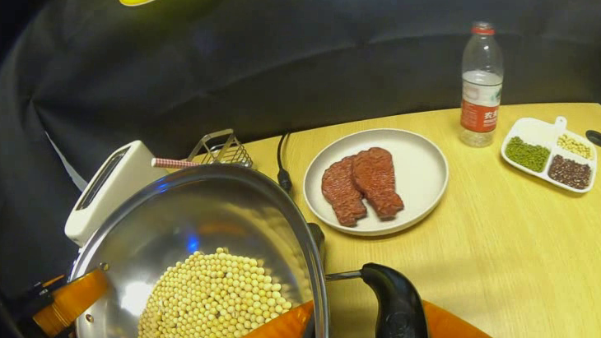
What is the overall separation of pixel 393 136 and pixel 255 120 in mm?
285

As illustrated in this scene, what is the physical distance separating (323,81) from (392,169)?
0.776ft

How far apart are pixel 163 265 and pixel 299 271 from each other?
16.2 cm

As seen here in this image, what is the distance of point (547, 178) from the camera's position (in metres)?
0.243

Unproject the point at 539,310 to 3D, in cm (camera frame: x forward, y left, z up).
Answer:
(14.2, -23.2, -16.0)

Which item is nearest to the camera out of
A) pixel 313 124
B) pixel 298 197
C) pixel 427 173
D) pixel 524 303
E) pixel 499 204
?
pixel 524 303

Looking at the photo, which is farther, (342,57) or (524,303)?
(342,57)

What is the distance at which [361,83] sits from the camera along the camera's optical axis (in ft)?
1.522

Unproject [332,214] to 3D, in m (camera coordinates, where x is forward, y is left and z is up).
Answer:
(0.352, -0.042, -0.070)

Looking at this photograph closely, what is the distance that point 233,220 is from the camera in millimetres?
219

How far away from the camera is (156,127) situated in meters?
0.541

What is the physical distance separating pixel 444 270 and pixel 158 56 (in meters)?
0.618

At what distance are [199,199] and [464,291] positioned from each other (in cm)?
28.4

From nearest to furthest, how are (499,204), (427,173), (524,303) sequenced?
(524,303) < (499,204) < (427,173)

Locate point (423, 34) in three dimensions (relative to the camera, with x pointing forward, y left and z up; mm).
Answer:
(368, -195, 275)

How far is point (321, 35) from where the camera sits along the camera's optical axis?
40.5 cm

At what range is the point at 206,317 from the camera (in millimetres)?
176

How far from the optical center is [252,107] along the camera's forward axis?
1.705ft

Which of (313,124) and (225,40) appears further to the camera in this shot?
(313,124)

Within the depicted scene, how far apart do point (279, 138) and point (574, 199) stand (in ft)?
1.808

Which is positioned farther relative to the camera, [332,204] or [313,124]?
[313,124]

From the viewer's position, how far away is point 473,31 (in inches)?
10.20

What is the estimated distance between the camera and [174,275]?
0.221m
